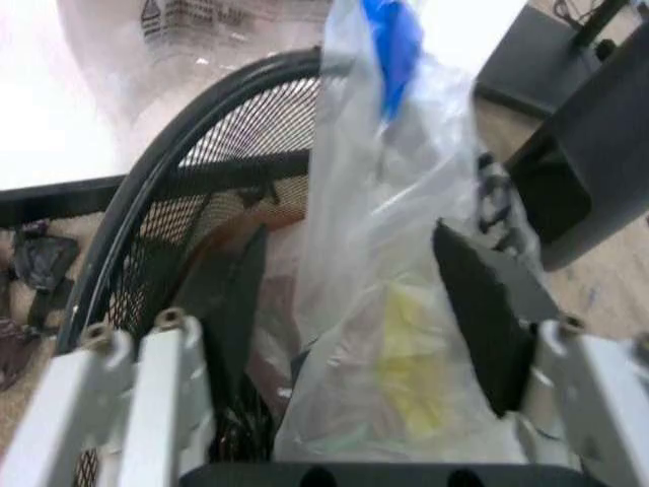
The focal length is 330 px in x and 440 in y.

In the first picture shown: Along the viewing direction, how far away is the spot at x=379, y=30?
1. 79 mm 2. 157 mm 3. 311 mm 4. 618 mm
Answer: 2. 157 mm
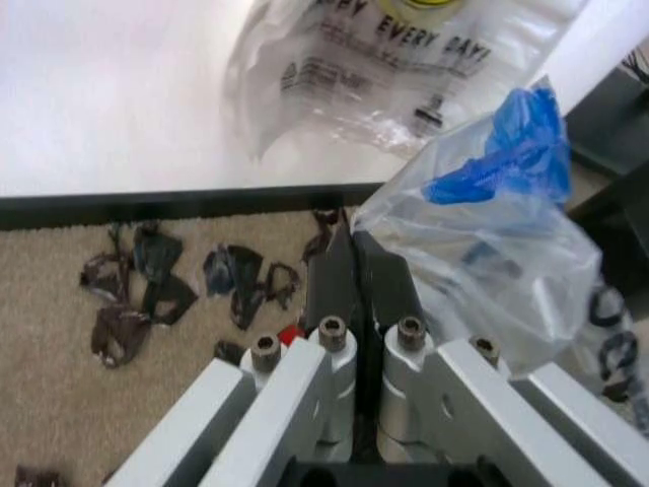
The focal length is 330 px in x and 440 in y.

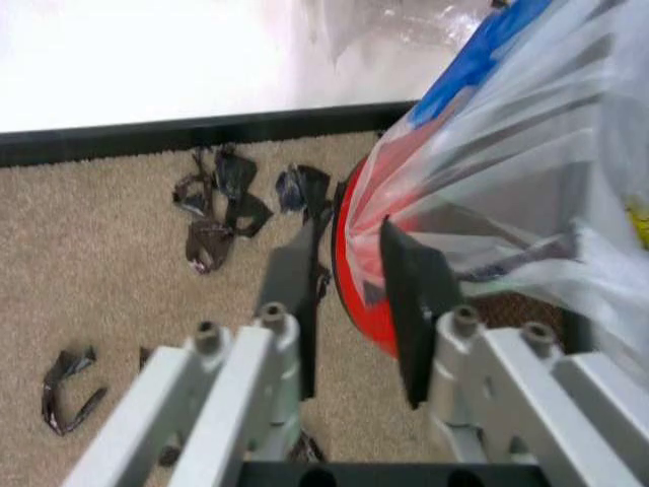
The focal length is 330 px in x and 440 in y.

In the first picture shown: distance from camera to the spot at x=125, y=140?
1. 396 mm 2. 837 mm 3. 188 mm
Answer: 1. 396 mm
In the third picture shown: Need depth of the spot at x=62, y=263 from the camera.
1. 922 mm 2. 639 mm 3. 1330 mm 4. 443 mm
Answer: 4. 443 mm
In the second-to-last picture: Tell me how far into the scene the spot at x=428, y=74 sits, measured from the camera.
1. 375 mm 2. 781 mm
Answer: 1. 375 mm
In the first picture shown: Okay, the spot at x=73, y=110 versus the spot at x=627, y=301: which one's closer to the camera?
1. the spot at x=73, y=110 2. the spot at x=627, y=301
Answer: 1. the spot at x=73, y=110
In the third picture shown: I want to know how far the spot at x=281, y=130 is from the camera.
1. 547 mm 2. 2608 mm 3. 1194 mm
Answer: 1. 547 mm
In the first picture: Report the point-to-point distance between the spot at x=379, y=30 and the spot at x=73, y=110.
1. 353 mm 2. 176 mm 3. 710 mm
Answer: 1. 353 mm
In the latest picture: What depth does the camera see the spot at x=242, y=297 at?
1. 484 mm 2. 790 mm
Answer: 1. 484 mm
